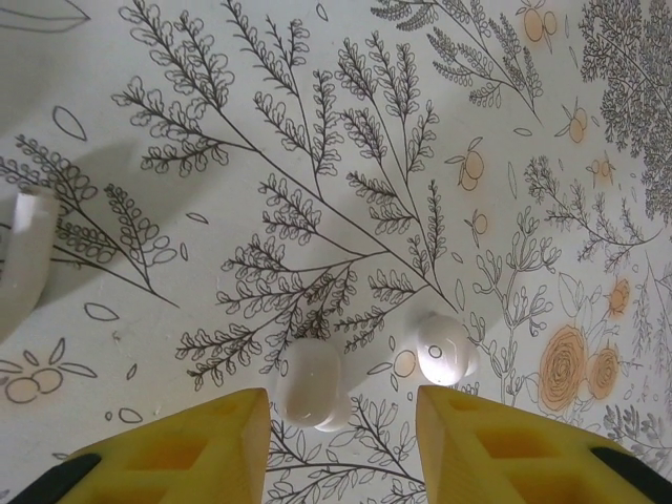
the earbuds located at (311, 382) camera range	3.9 in.
distance camera to the bench located at (315, 158)	4.2 in.
sensor-to-pixel (264, 17) distance	3.7 in.
pixel (528, 175) distance from viewpoint	6.1 in.
pixel (138, 319) z distance from camera	3.4 in.
lens-to-pixel (457, 176) distance	5.3 in.
